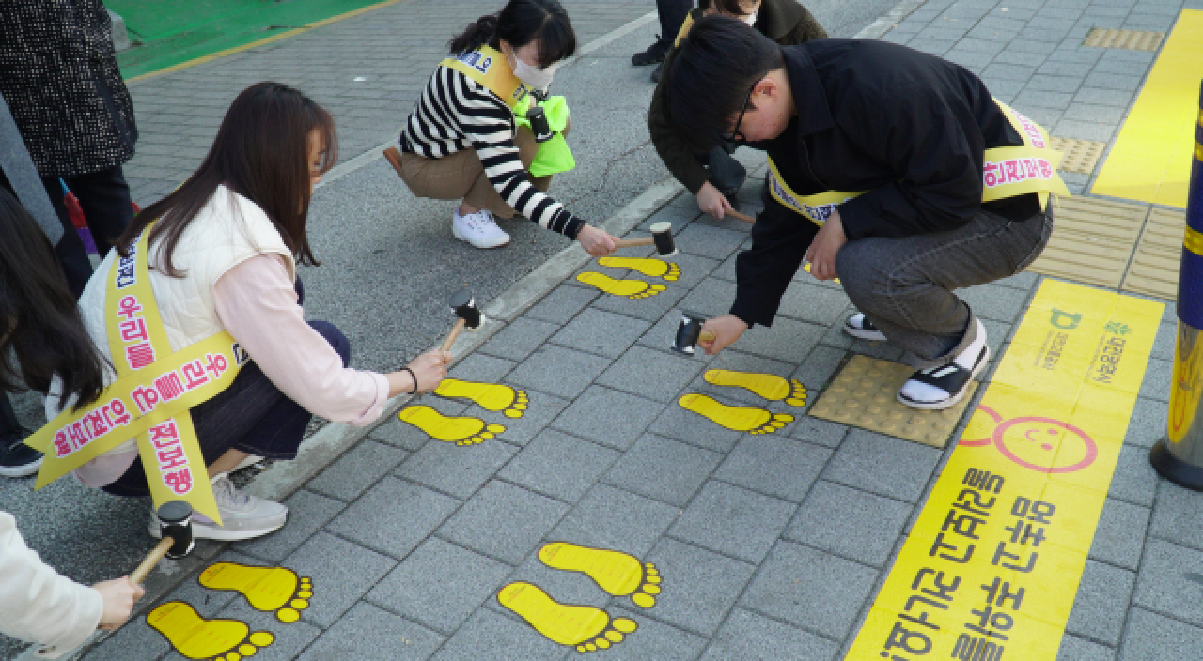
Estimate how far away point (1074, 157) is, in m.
4.27
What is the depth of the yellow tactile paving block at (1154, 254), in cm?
340.8
